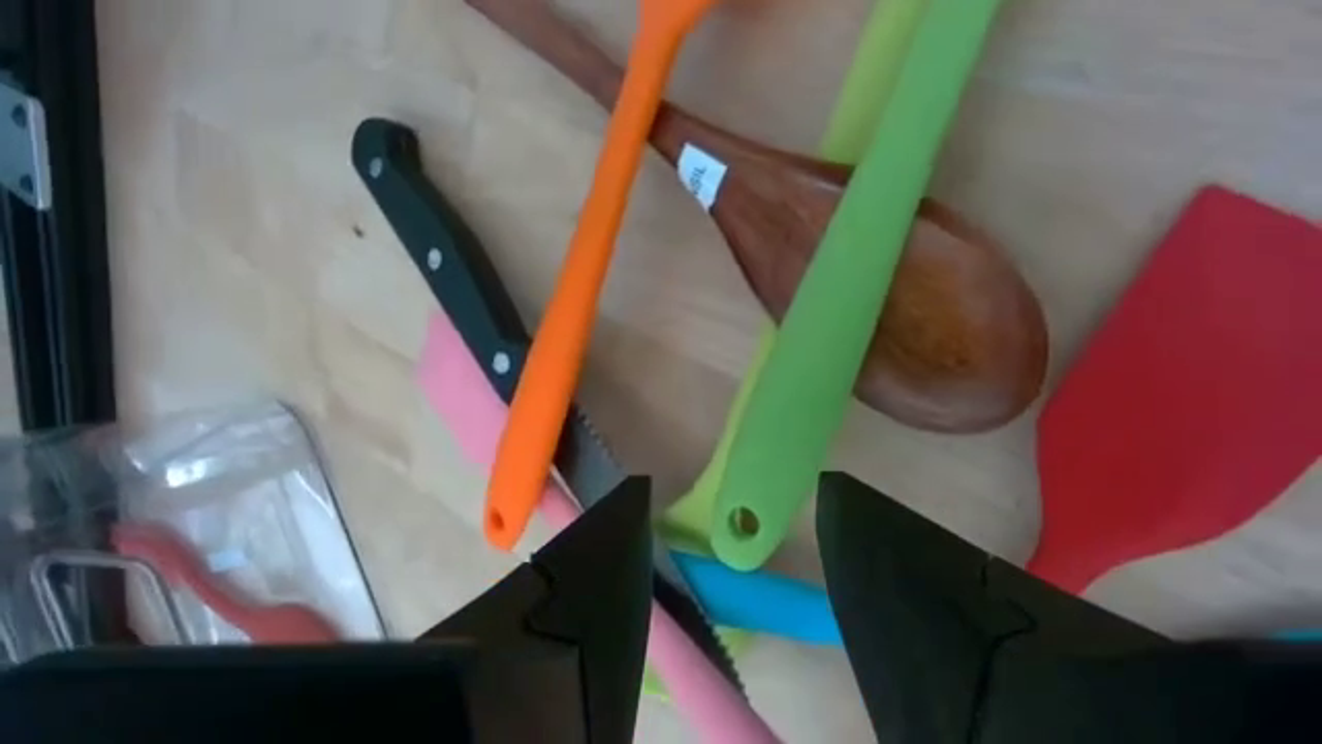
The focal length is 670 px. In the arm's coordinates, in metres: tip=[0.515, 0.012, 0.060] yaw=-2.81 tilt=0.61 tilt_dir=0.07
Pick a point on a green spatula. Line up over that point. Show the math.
Green spatula: pixel (781, 441)
Where the gripper would land: (779, 463)
Offset right in the picture ~ 0.000 m
Offset up in the picture ~ 0.004 m
Picture right, in the arm's axes = (cos(yaw), sin(yaw)) = (cos(-2.81), sin(-2.81)) = (-0.946, -0.326)
Picture up, in the arm's axes = (-sin(yaw), cos(yaw)) = (0.326, -0.946)
Move = offset right * picture right + offset up * picture up = 0.000 * (-0.946, -0.326) + 0.004 * (0.326, -0.946) = (0.001, -0.004) m
Goal = tip + move = (0.515, 0.012) + (0.001, -0.004) = (0.516, 0.008) m
Length of the move = sqrt(0.001**2 + (-0.004)**2) = 0.004 m
Lined up before the move (within 0.02 m)? 0.004 < 0.02, so yes
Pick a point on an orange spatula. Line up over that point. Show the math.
Orange spatula: pixel (548, 381)
Where the gripper would land: (779, 463)
Offset right in the picture ~ -0.065 m
Offset up in the picture ~ 0.007 m
Picture right, in the arm's axes = (cos(yaw), sin(yaw)) = (cos(-2.81), sin(-2.81)) = (-0.946, -0.326)
Picture up, in the arm's axes = (-sin(yaw), cos(yaw)) = (0.326, -0.946)
Move = offset right * picture right + offset up * picture up = -0.065 * (-0.946, -0.326) + 0.007 * (0.326, -0.946) = (0.064, 0.015) m
Goal = tip + move = (0.515, 0.012) + (0.064, 0.015) = (0.579, 0.027) m
Length of the move = sqrt(0.064**2 + 0.015**2) = 0.066 m
Lined up before the move (within 0.02 m)? 0.066 >= 0.02, so no
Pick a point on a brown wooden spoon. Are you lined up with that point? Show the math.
Brown wooden spoon: pixel (953, 373)
Where the gripper would land: (779, 463)
Offset right in the picture ~ 0.026 m
Offset up in the picture ~ 0.017 m
Picture right, in the arm's axes = (cos(yaw), sin(yaw)) = (cos(-2.81), sin(-2.81)) = (-0.946, -0.326)
Picture up, in the arm's axes = (-sin(yaw), cos(yaw)) = (0.326, -0.946)
Move = offset right * picture right + offset up * picture up = 0.026 * (-0.946, -0.326) + 0.017 * (0.326, -0.946) = (-0.019, -0.025) m
Goal = tip + move = (0.515, 0.012) + (-0.019, -0.025) = (0.496, -0.013) m
Length of the move = sqrt((-0.019)**2 + (-0.025)**2) = 0.031 m
Lined up (within 0.02 m)? 0.031 >= 0.02, so no
